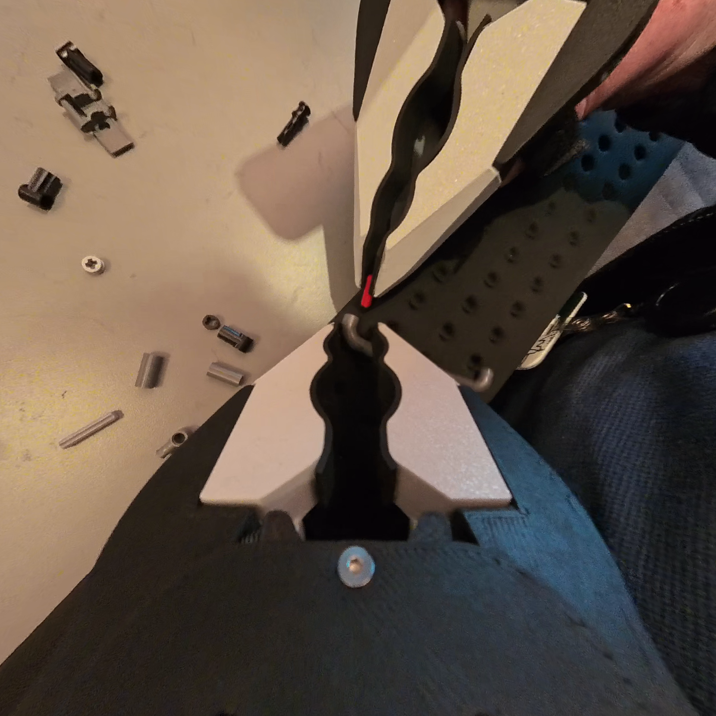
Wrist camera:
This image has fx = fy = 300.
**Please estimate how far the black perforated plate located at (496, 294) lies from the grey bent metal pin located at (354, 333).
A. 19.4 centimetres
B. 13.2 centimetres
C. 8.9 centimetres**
C

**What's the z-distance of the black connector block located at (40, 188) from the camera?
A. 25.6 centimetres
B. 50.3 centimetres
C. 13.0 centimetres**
C

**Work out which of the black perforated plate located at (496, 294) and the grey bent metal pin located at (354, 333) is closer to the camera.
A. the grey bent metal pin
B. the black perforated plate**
A

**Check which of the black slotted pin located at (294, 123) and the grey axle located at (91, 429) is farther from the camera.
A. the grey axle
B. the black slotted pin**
B

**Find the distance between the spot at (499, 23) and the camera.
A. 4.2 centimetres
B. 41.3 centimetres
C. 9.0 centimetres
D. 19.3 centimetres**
C

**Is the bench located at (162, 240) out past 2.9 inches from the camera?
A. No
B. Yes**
B

